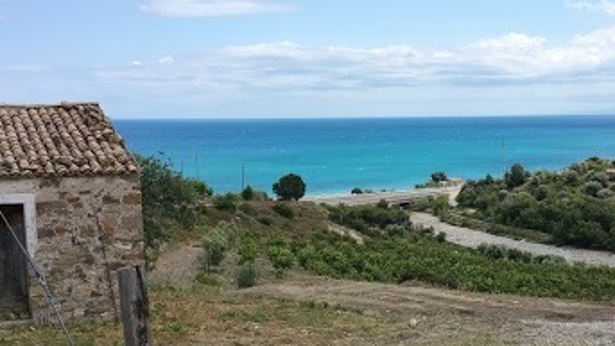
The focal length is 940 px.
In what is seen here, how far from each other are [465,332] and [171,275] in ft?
39.2

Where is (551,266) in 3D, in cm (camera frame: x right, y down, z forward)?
(953, 364, 3590)

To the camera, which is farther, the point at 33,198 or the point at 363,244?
the point at 363,244

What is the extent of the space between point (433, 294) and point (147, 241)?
1191 centimetres

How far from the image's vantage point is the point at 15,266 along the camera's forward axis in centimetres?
1903

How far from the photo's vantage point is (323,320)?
19571 mm

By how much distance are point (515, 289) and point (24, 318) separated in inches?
594

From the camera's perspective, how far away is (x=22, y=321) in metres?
18.8

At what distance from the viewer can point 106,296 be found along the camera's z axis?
19250 mm

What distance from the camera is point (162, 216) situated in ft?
117

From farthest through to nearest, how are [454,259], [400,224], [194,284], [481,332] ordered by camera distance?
[400,224]
[454,259]
[194,284]
[481,332]

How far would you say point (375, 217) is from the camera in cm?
5252

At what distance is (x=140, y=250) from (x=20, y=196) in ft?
8.33

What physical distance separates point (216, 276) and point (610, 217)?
89.7 feet

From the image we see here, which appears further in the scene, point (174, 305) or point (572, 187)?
point (572, 187)

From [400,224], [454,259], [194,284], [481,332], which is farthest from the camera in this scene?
[400,224]

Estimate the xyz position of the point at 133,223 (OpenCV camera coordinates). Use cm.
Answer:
(-350, 102, 1928)

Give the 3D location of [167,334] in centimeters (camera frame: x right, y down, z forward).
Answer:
(-259, 301, 1757)

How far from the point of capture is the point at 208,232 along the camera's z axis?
35.8 metres

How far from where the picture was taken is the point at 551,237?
4973 cm

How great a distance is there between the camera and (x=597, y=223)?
47429 mm

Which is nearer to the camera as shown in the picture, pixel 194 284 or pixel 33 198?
pixel 33 198

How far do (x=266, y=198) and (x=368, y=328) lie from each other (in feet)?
107
